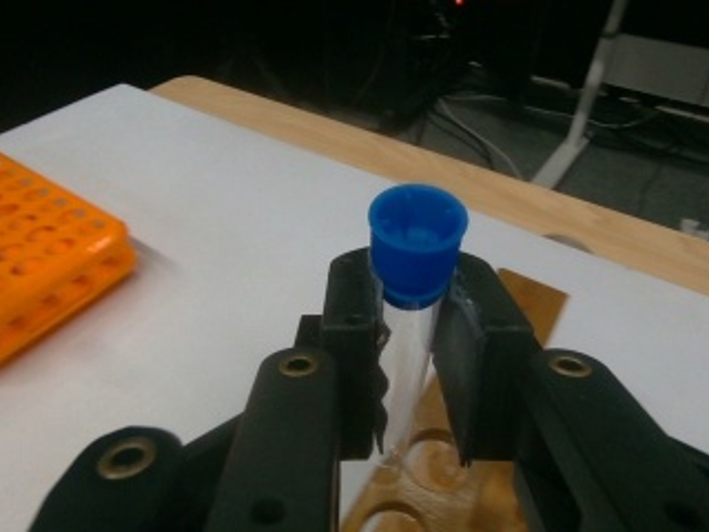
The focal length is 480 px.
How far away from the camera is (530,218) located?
1.416 ft

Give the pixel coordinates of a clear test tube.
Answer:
[410,357]

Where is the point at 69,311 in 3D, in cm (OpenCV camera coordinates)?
(-18.4, 2.9, 31.2)

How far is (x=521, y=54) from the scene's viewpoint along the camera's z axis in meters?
1.565

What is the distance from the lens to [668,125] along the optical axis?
5.835 feet

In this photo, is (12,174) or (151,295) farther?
(12,174)

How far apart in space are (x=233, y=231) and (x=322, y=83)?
1.290 m

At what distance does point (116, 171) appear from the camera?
1.497 feet

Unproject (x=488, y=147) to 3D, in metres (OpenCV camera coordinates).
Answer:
(0.473, -0.419, 1.695)

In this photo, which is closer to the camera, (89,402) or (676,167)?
(89,402)

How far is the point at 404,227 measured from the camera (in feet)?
0.233

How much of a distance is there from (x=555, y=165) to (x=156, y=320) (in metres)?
1.494

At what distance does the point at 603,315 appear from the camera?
323 mm

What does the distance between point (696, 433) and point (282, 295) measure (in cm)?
26.2

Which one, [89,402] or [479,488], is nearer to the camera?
[479,488]

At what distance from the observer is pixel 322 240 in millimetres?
382

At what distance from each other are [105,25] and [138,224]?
3.608 ft

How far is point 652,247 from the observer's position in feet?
1.320
